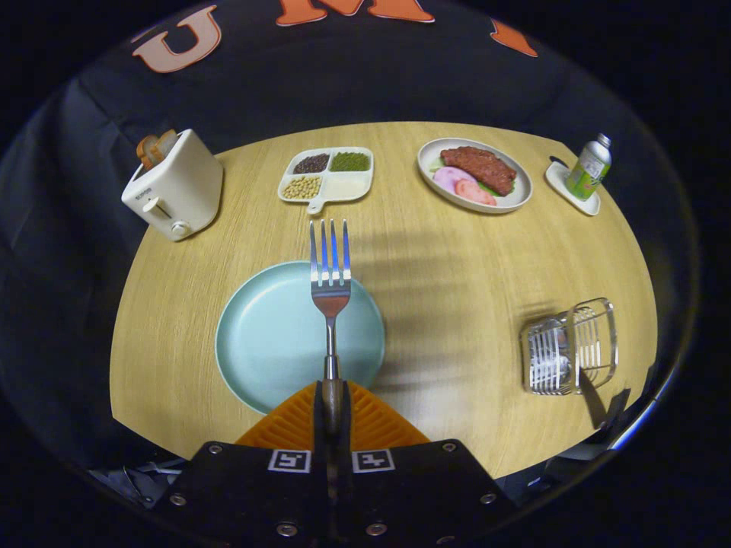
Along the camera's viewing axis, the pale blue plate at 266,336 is 0.285 meters out.
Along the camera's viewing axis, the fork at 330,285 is 0.159 meters out.
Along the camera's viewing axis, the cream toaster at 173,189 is 0.291 meters out.
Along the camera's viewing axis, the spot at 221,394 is 0.258 meters out.
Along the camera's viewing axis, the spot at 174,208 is 0.320 meters out.
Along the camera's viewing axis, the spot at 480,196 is 0.350 meters out.
